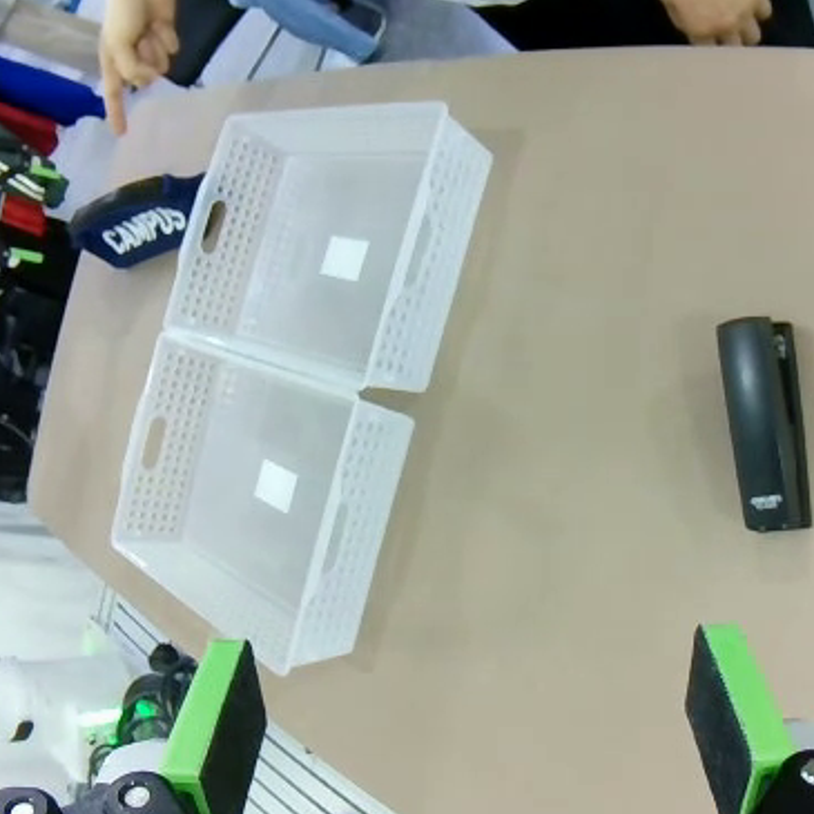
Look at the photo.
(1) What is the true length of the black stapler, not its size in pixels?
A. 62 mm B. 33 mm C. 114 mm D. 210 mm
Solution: C
